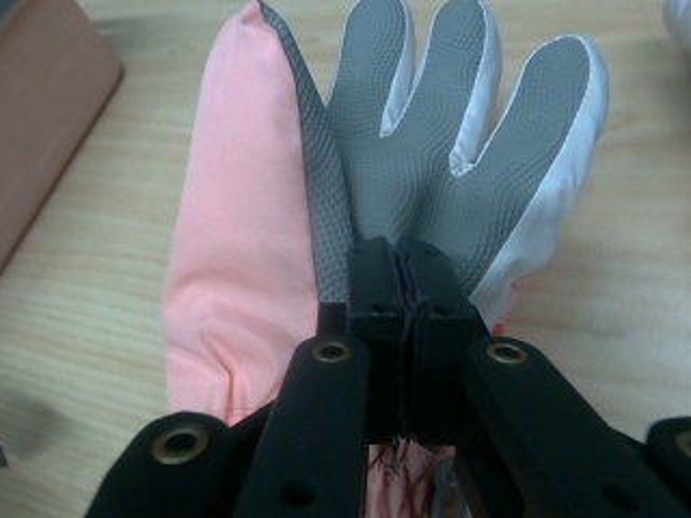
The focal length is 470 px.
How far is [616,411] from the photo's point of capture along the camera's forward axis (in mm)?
144

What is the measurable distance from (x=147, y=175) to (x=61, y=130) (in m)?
0.068

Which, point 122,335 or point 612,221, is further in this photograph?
point 122,335

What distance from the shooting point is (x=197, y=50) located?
1.013 feet

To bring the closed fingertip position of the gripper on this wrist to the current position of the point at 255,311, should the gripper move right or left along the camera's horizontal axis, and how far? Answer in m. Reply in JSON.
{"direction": "left", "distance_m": 0.033}

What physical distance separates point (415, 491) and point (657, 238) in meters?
0.132

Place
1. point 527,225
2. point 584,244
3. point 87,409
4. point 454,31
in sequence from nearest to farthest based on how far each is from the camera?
point 527,225 < point 454,31 < point 584,244 < point 87,409

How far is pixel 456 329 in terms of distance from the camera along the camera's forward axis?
0.252 ft

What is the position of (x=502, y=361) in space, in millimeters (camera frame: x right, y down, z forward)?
(23, 15, 70)

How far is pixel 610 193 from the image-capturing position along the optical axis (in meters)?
0.179

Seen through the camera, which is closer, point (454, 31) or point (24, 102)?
point (454, 31)

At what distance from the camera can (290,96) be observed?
115 mm

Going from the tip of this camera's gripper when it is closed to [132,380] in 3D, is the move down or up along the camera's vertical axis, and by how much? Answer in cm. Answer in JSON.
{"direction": "down", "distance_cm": 4.6}

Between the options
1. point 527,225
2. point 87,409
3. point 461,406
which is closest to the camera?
point 461,406

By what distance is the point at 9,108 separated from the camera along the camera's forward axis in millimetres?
247

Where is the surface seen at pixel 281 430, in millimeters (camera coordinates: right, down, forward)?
(-8, 21, 56)

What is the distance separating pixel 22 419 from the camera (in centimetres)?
20.7

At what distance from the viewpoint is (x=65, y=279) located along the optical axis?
24.1 cm

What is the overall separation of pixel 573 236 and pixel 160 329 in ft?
0.575

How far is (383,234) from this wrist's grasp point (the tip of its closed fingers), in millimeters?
17

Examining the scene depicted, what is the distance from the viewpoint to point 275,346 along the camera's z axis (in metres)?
0.126

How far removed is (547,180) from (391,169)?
0.146 feet

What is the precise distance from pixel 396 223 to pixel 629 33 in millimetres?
174

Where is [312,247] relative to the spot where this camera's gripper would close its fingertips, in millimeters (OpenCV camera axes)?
(-17, -9, 4)

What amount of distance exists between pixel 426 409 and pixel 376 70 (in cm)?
11.3

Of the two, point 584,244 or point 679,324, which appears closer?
point 679,324

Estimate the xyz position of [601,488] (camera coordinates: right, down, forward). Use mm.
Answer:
(26, 24, 48)
